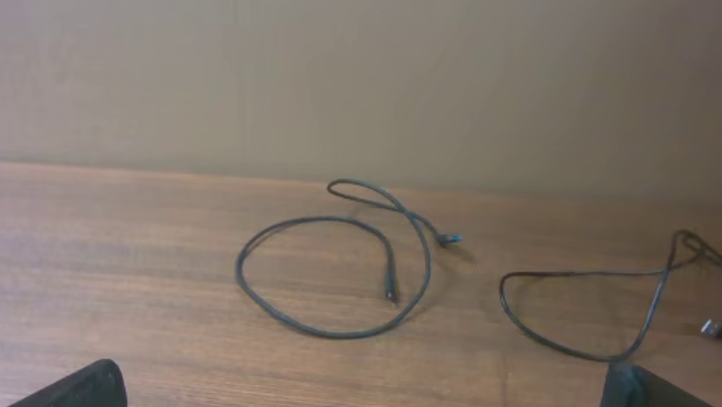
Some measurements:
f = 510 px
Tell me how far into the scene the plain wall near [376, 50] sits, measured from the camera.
57.8 cm

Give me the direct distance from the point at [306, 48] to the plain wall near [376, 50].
8.1 cm

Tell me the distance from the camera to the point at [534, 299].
42.7 cm

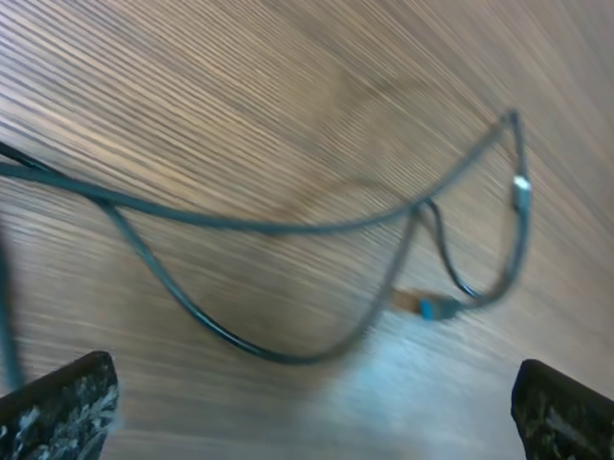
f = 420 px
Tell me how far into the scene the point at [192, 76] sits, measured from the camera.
17.0 cm

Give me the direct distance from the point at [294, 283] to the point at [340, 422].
7.9 cm

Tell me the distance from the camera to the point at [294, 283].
19.7 cm

